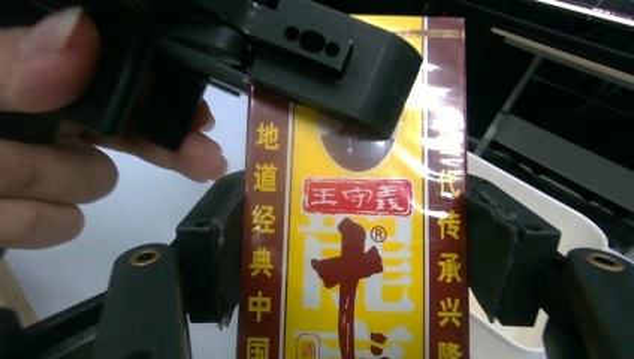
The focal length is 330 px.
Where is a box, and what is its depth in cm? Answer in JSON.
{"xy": [355, 275], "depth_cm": 7.0}
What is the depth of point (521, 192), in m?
0.31
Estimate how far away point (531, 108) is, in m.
1.57
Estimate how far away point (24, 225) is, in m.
0.10
